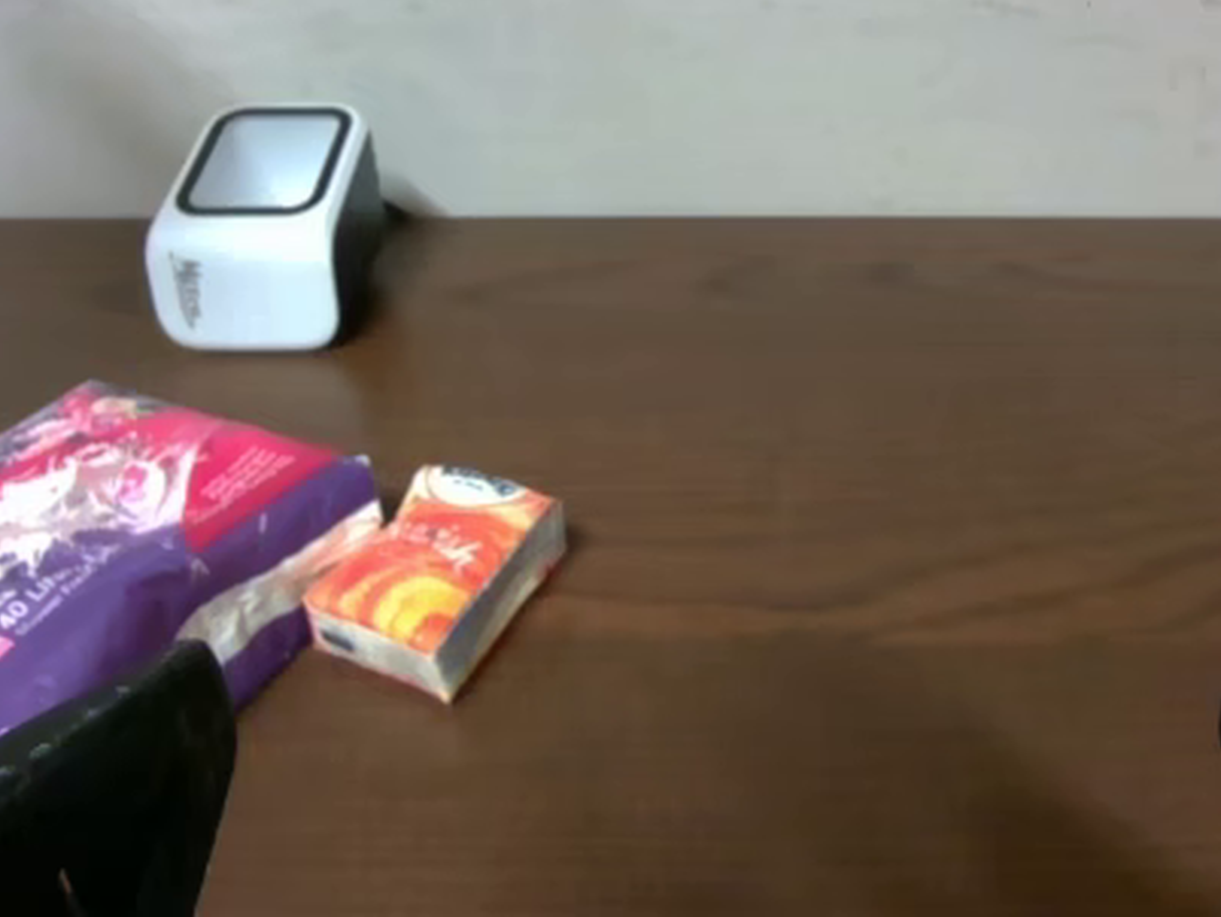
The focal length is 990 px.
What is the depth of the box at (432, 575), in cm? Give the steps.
True size ≈ 7.1 cm
Opposite edges: (364, 666), (506, 480)
Size in pixels = √((506 − 364)² + (666 − 480)²) = 234 px
Distance from the camera = focal length × true size / size in pixels = 990 × 7.1 / 234 = 30.0 cm
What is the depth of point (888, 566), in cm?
34.1
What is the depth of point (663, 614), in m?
0.322
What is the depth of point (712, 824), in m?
0.258
